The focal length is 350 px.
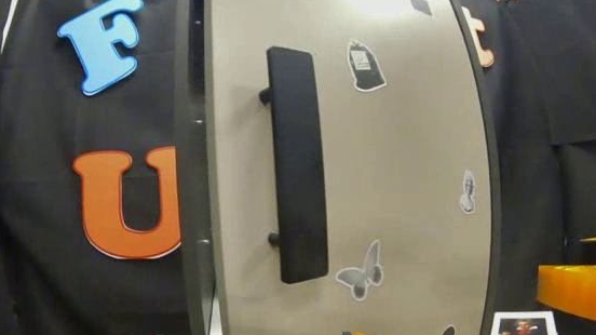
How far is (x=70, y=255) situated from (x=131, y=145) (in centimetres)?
32.9

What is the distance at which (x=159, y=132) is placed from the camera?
0.740 metres

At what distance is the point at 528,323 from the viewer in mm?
521

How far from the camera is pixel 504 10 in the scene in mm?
1042

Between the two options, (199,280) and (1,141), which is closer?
(199,280)

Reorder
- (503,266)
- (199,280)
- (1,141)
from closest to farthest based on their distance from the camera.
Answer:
(199,280), (1,141), (503,266)

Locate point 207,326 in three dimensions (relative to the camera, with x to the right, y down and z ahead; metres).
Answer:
(-0.086, 0.177, 0.297)

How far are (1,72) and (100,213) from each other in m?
0.561

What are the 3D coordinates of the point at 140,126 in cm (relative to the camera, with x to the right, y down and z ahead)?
(-36.0, -11.1, 73.6)

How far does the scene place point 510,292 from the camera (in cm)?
87.7

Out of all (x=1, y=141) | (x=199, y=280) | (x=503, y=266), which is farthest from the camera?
(x=503, y=266)

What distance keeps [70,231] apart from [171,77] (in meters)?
0.483

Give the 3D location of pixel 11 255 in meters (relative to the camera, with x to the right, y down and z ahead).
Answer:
(-0.701, 0.237, 0.607)

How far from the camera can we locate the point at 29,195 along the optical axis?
25.25 inches

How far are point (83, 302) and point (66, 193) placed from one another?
29.4 centimetres

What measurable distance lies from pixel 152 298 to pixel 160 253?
0.399 feet

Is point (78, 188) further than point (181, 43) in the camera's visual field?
Yes

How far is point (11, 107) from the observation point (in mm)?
657

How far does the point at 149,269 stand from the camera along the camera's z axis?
673 millimetres

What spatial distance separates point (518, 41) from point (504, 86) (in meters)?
0.273

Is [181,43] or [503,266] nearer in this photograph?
[181,43]

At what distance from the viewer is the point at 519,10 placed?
1.014 m

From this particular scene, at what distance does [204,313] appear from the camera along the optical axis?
0.297 meters
